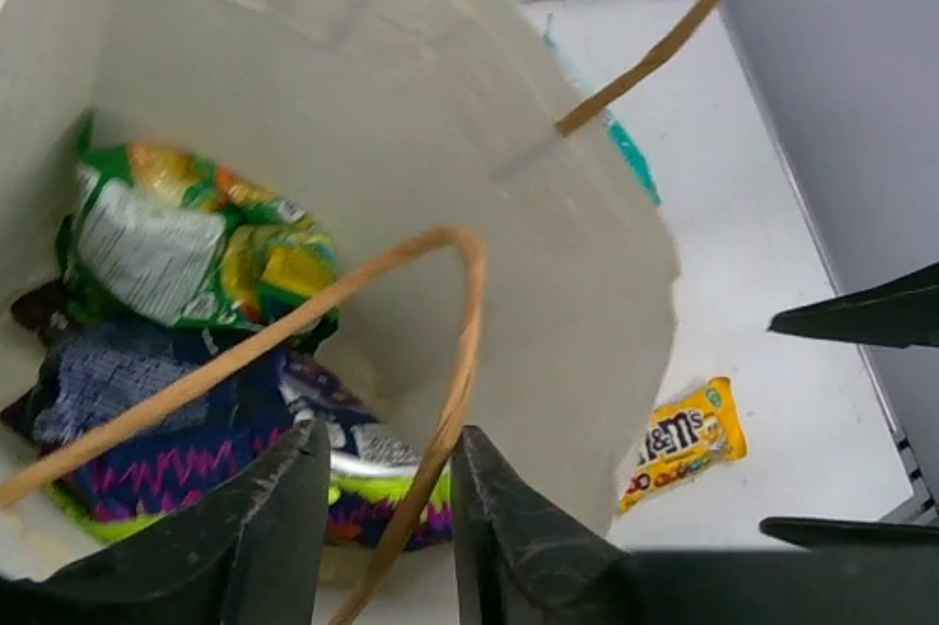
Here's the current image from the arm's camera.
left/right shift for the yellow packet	Right: 205 mm
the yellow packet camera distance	523 mm
